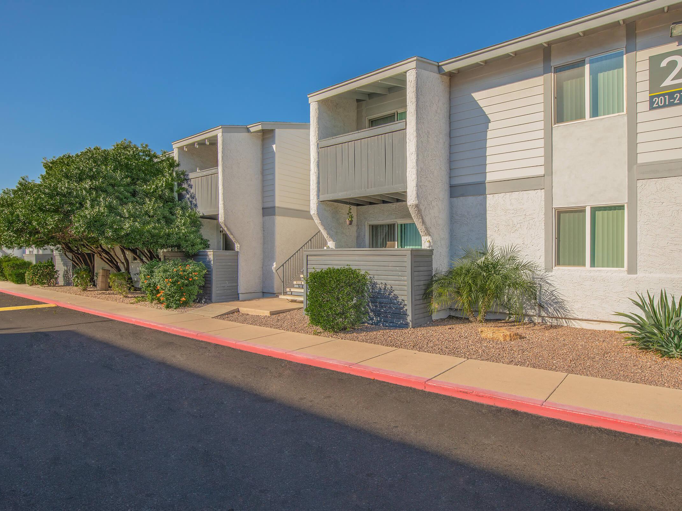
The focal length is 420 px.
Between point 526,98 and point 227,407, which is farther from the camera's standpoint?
point 526,98

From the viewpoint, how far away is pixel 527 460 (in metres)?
3.86

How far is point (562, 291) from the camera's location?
941cm

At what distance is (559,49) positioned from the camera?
9.51 meters

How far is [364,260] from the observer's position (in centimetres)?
1039

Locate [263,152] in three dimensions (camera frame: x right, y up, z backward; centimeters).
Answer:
(-285, 383, -1561)

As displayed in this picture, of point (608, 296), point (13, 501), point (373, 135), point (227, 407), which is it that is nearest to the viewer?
point (13, 501)

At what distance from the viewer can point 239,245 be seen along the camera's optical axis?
14.9 meters

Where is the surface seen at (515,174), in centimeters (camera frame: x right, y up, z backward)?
(424, 196, -1008)

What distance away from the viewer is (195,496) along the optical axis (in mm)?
3362

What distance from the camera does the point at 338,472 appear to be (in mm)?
3686

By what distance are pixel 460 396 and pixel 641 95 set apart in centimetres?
753

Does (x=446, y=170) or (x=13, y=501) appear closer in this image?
(x=13, y=501)

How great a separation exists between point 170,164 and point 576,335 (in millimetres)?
14957

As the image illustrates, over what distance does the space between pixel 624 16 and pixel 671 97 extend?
190 cm

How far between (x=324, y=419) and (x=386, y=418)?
0.72m

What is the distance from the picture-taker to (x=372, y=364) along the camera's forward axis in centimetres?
696

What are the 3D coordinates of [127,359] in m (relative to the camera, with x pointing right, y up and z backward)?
(-3.84, -1.87, -7.68)

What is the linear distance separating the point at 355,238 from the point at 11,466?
10.7 meters

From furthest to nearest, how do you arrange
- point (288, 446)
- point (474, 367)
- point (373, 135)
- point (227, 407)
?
point (373, 135)
point (474, 367)
point (227, 407)
point (288, 446)

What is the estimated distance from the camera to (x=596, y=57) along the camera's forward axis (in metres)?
9.09

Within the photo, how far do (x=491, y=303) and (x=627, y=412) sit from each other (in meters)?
4.90

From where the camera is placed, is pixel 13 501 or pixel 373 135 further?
pixel 373 135
